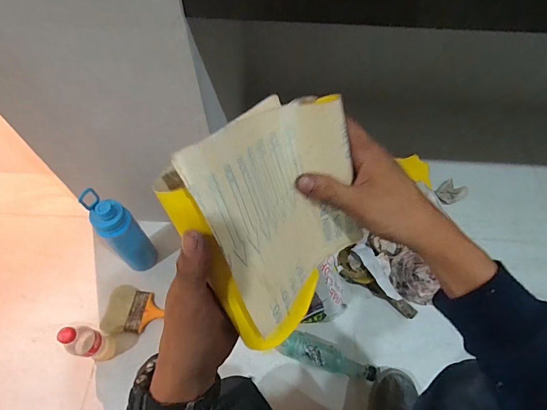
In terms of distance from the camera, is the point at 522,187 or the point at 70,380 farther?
the point at 522,187

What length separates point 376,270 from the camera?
0.839 meters

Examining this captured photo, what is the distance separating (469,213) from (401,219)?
2.941 ft

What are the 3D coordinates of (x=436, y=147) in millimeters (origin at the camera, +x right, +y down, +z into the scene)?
(684, -244, 1426)

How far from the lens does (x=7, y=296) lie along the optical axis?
857mm

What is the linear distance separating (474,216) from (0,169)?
1.532 meters

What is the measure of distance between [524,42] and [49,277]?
4.940 feet

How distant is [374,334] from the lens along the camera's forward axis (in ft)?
2.709

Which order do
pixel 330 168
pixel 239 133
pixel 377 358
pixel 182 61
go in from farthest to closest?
pixel 377 358
pixel 182 61
pixel 330 168
pixel 239 133

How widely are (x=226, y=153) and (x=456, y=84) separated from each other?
1272mm

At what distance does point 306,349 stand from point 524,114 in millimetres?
1041

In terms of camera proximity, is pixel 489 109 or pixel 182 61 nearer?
pixel 182 61

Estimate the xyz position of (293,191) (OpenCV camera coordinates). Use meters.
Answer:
(0.018, -0.011, 0.298)

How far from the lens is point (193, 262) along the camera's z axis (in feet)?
0.698

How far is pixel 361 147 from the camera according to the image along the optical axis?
0.979 feet

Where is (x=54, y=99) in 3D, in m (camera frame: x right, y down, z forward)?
(-0.379, -0.183, 0.588)

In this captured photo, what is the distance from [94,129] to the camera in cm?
62.7

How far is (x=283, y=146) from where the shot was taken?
0.936ft

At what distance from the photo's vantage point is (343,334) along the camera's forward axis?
82.2 cm

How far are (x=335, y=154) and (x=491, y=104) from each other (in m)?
1.186

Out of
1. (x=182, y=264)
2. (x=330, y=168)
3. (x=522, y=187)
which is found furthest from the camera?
(x=522, y=187)

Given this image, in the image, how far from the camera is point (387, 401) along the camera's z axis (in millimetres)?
705
